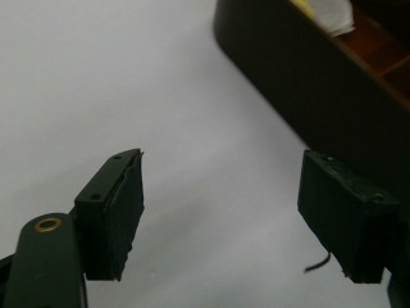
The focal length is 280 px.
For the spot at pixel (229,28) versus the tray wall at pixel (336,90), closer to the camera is the tray wall at pixel (336,90).
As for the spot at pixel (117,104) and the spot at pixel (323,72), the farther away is the spot at pixel (117,104).
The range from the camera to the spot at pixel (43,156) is 5.7 inches.
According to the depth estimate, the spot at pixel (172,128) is 6.3 inches from the camera.
